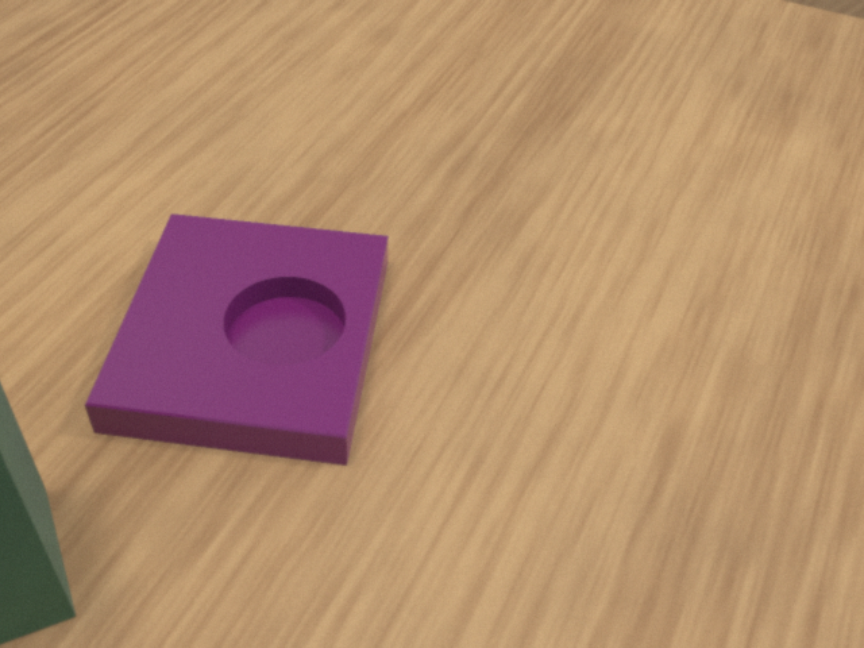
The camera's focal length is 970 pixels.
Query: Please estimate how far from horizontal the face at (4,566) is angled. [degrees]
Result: 90°
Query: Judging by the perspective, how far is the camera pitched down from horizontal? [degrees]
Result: 46°
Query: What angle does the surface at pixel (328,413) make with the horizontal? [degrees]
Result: 0°
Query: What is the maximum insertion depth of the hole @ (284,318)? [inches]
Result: 0.3 inches
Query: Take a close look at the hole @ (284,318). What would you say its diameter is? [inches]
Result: 1.3 inches
